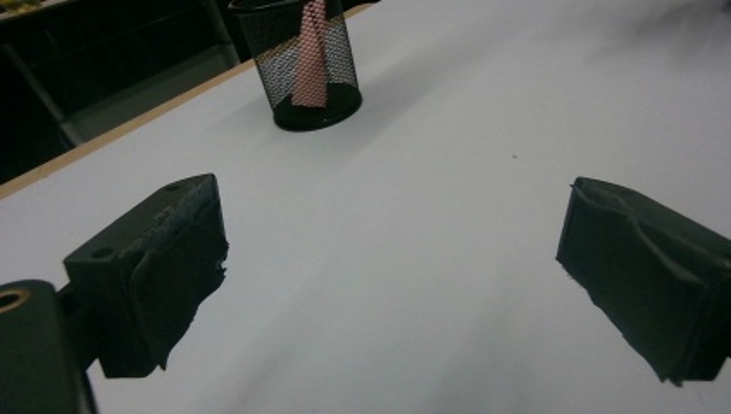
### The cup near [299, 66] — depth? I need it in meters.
approximately 0.287 m

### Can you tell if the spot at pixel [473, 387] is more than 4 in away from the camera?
yep

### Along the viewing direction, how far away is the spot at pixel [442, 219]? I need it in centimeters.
approximately 20.8 cm

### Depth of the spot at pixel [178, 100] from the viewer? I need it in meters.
approximately 0.489 m

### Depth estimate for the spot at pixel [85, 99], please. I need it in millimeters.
approximately 1449 mm

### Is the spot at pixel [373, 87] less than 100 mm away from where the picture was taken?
nope

